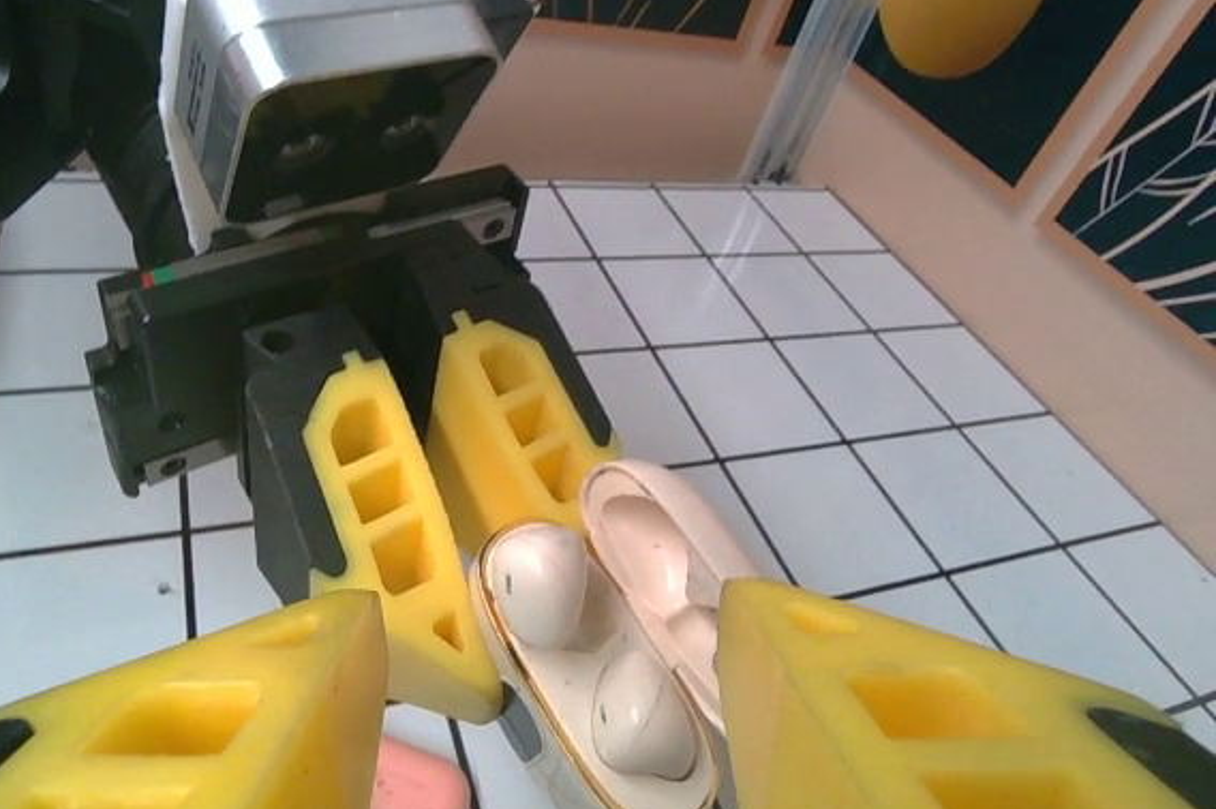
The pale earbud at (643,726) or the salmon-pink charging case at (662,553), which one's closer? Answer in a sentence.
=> In the comparison between the salmon-pink charging case at (662,553) and the pale earbud at (643,726), the closer to the camera is the pale earbud.
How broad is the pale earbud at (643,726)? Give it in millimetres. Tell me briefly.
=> In reality, the pale earbud at (643,726) is 14 mm wide.
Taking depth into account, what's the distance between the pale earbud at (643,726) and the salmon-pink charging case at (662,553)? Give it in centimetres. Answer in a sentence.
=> The vector from the pale earbud at (643,726) to the salmon-pink charging case at (662,553) has a length of 3.2 cm.
